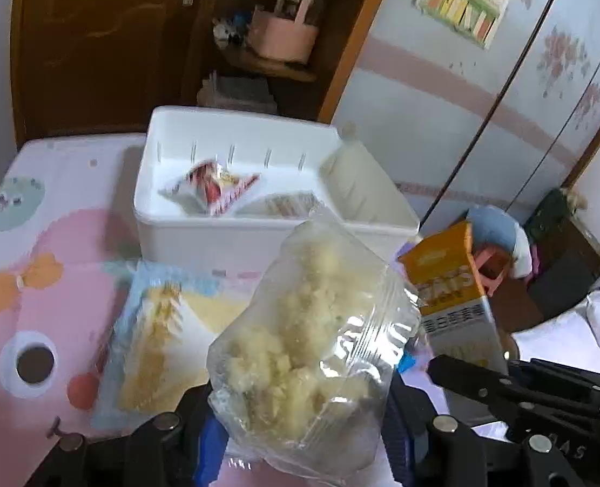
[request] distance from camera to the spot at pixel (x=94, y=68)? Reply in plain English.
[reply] Along the camera's viewing axis, the spot at pixel (x=94, y=68) is 1116 mm out.
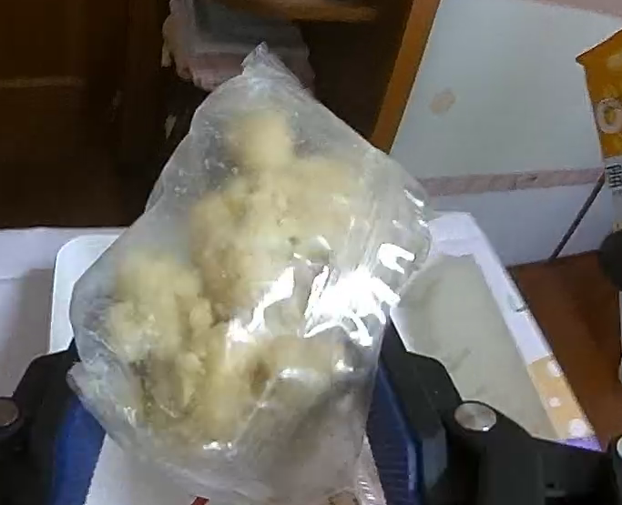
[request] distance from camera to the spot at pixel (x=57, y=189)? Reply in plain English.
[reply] Along the camera's viewing axis, the spot at pixel (x=57, y=189) is 1402 mm out.
